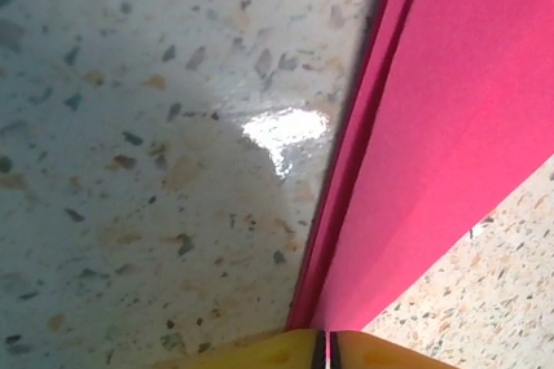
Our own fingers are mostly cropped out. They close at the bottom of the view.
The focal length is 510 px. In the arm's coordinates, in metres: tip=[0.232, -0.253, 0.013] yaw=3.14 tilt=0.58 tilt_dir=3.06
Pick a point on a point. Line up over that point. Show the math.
Point: pixel (347, 301)
Spot straight below the gripper: (313, 336)
Gap right in the picture ≈ 0.007 m
Gap up in the picture ≈ 0.007 m
Picture right, in the arm's axes = (cos(yaw), sin(yaw)) = (cos(3.14), sin(3.14)) = (-1.000, 0.002)
Picture up, in the arm's axes = (-sin(yaw), cos(yaw)) = (-0.002, -1.000)
Move = gap right · picture right + gap up · picture up = 0.007 · (-1.000, 0.002) + 0.007 · (-0.002, -1.000) = (-0.007, -0.007) m
Target = tip + move = (0.232, -0.253) + (-0.007, -0.007) = (0.225, -0.260) m
Length of the move = √((-0.007)² + (-0.007)²) = 0.010 m
Already lined up (within 0.02 m)? 0.010 < 0.02, so yes
